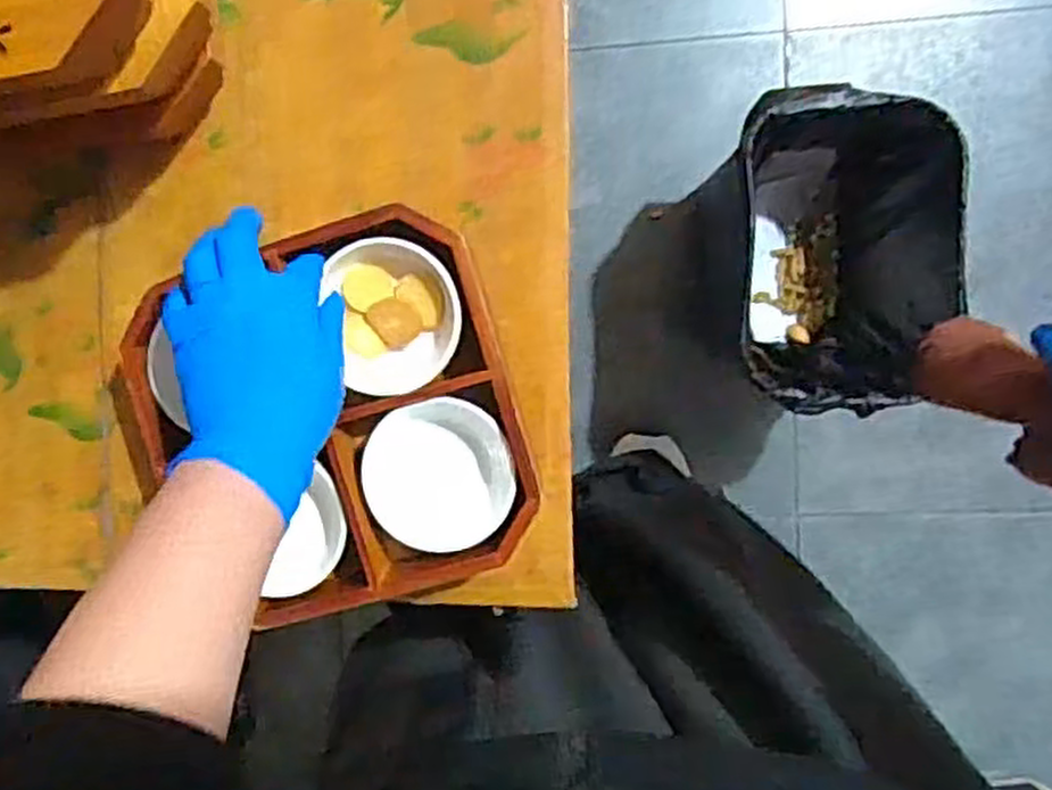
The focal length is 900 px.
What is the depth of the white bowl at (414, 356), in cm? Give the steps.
Edge pixels: (392, 237), (392, 397)
Real span ≈ 9.2 cm
Span in pixels = 397 − 237 = 160 px
Distance = focal length × real span / span in pixels = 900 × 9.2 / 160 = 51.8 cm
